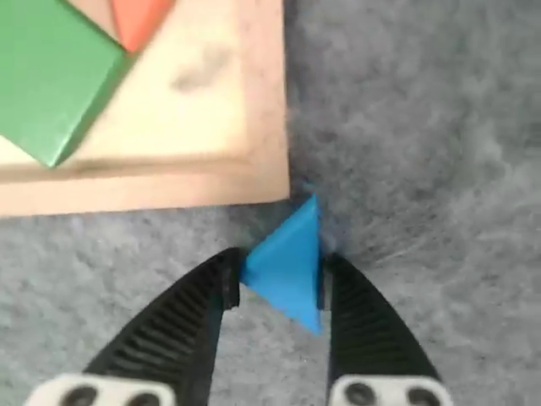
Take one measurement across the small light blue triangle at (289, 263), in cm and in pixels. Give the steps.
True size ~ 2.4 cm
Edges: (243, 263), (319, 263)
Size in the image = 319 - 243 = 76 px
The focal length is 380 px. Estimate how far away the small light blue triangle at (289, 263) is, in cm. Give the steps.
Depth = focal length * true size / size in the image = 380 * 2.4 / 76 = 12.0 cm
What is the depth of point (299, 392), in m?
0.151
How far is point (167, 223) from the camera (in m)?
0.127
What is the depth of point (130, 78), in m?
0.113
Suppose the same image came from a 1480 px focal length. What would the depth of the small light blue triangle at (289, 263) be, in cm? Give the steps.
Depth = focal length * true size / size in the image = 1480 * 2.4 / 76 = 46.7 cm
